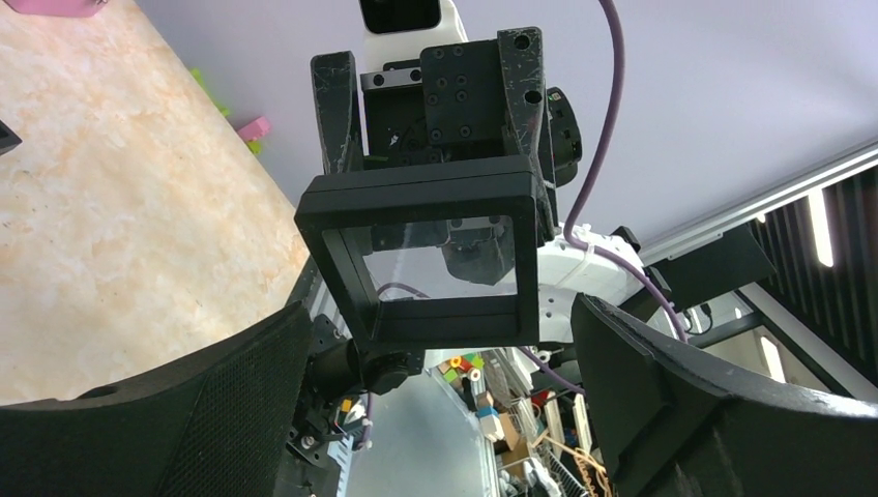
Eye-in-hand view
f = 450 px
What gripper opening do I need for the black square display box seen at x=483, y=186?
Roughly 6.7 cm
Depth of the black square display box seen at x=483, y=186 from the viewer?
Roughly 12.0 cm
